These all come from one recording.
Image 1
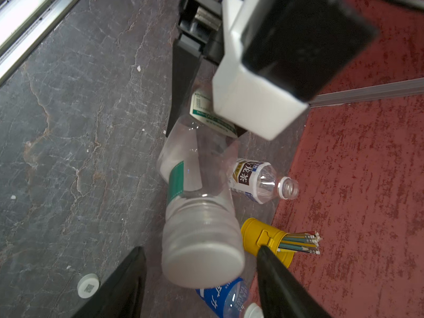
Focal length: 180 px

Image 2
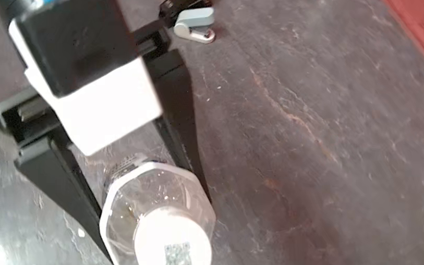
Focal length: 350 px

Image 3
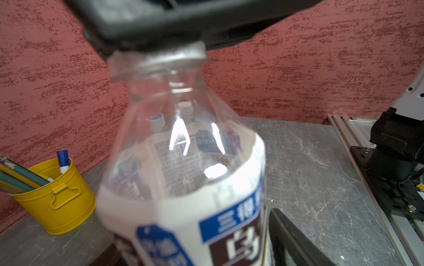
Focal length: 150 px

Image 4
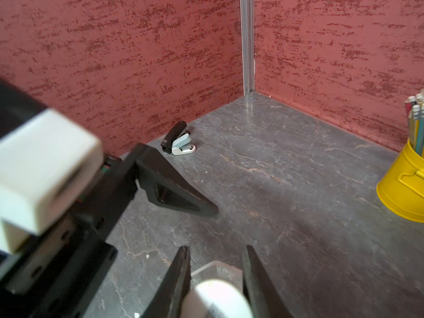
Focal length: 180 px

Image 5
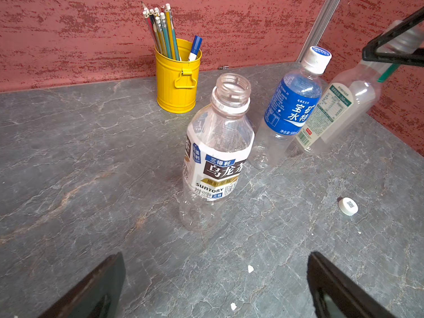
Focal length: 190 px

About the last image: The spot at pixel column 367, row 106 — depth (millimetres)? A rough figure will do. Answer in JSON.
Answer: {"result_mm": 283}
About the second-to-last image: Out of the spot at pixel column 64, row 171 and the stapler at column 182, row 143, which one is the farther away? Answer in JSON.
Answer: {"result": "stapler at column 182, row 143"}
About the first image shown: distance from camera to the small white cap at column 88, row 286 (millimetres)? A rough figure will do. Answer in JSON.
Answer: {"result_mm": 275}
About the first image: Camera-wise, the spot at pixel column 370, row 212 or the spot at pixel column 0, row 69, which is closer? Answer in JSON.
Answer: {"result": "spot at pixel column 0, row 69"}
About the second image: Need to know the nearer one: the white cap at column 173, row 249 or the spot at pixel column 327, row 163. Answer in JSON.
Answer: {"result": "white cap at column 173, row 249"}
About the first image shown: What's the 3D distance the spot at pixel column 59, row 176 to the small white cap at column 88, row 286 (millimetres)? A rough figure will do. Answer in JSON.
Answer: {"result_mm": 171}
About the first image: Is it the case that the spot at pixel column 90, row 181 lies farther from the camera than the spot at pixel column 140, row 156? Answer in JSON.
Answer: {"result": false}
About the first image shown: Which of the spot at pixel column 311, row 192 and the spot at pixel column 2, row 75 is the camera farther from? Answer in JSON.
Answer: {"result": "spot at pixel column 311, row 192"}
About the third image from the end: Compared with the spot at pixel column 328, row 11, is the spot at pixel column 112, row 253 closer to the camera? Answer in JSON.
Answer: {"result": true}
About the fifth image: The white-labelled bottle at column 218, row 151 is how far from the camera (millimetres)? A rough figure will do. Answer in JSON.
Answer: {"result_mm": 158}
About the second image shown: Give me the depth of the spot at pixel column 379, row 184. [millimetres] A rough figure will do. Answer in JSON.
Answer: {"result_mm": 504}
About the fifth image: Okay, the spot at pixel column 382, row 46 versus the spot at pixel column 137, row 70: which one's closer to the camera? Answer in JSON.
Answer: {"result": "spot at pixel column 382, row 46"}
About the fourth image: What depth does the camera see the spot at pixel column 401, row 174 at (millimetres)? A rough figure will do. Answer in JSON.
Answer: {"result_mm": 279}
